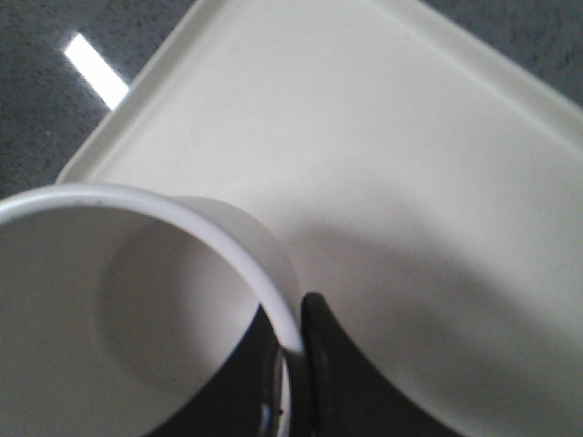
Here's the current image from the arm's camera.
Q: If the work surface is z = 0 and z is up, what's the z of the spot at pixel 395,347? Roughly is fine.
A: It's 0 mm up.
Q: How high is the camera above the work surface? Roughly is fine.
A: It's 208 mm up.
